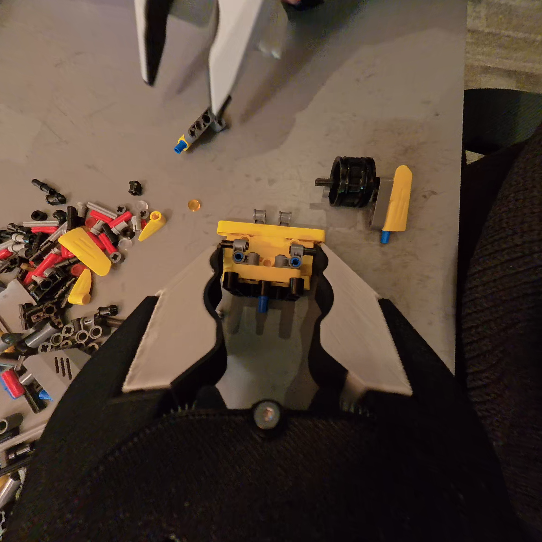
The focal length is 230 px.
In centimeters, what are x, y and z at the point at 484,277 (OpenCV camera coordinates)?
(12.0, 0.4, 12.7)

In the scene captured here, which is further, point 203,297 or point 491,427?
point 491,427

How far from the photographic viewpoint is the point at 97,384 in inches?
2.43

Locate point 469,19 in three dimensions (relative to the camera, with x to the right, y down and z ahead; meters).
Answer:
(1.051, -1.334, 1.204)

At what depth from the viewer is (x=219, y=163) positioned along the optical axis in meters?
0.17

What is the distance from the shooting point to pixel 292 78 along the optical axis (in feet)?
0.60

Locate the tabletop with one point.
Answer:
(366,88)

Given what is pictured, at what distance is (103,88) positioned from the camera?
18.2cm

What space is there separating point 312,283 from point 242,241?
5.3 centimetres

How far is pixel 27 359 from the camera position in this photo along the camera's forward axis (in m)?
0.12

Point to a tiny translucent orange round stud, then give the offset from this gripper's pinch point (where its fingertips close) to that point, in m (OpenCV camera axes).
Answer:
(194,204), offset (-0.053, -0.032, 0.006)

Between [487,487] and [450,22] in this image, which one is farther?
[450,22]

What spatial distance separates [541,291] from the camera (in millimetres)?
106

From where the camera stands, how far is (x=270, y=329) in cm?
14.2

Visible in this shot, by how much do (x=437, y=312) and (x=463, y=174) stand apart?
0.382ft

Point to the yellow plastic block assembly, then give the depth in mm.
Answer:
[270, 234], 146 mm

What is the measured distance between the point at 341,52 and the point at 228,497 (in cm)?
27.6

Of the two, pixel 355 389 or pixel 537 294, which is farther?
pixel 537 294

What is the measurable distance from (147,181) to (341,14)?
0.22 meters

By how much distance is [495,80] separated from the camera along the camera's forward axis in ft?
3.63
